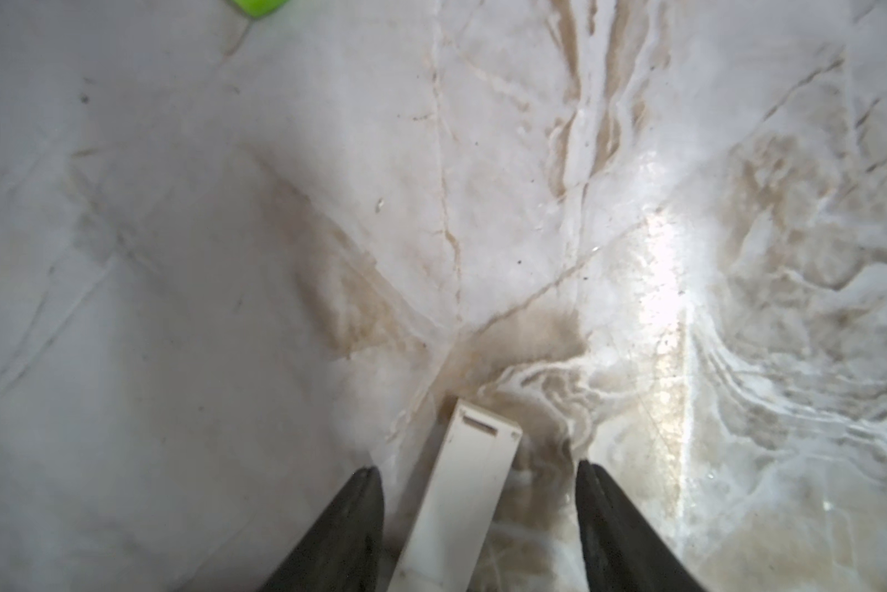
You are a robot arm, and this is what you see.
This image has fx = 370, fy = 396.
* **the white drive at pixel (461,497) distance from viewpoint:** 102 mm
* **end effector line-up move for the white drive at pixel (461,497):** left 6 mm, then down 10 mm
